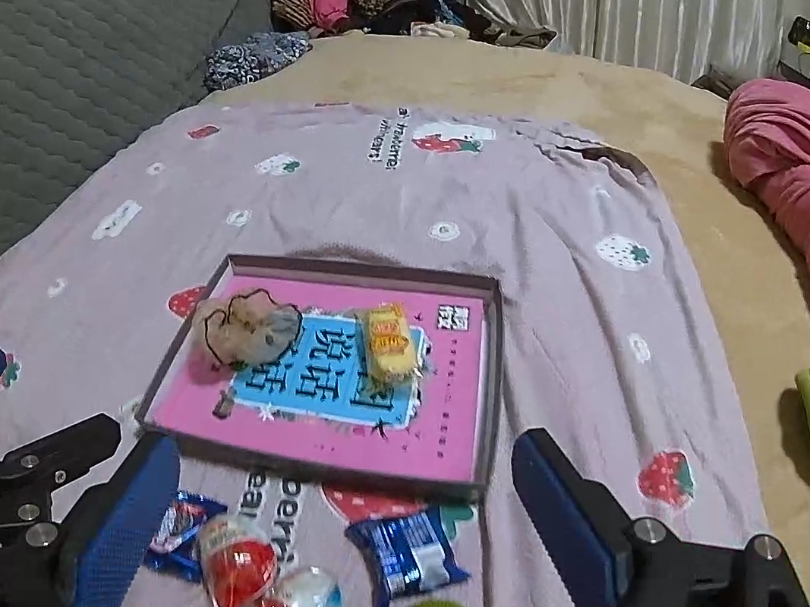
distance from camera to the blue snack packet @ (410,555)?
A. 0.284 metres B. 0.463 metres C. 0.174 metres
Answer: A
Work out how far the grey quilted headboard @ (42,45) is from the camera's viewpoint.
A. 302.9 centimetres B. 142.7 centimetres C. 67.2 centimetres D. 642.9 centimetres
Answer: C
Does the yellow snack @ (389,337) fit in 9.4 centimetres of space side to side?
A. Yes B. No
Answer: A
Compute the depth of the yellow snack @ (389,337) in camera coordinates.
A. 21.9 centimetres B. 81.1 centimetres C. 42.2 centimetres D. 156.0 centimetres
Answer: C
